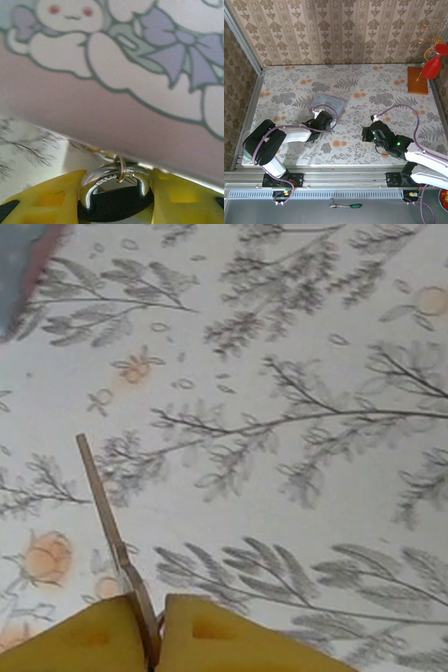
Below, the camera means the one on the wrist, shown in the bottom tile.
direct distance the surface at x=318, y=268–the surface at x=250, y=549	8.9 centimeters
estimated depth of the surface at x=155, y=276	23.4 centimeters
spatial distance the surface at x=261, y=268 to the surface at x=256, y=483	7.0 centimeters
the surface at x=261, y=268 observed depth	22.0 centimeters
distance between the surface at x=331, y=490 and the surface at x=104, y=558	7.5 centimeters
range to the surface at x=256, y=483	20.7 centimeters
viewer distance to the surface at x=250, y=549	20.4 centimeters
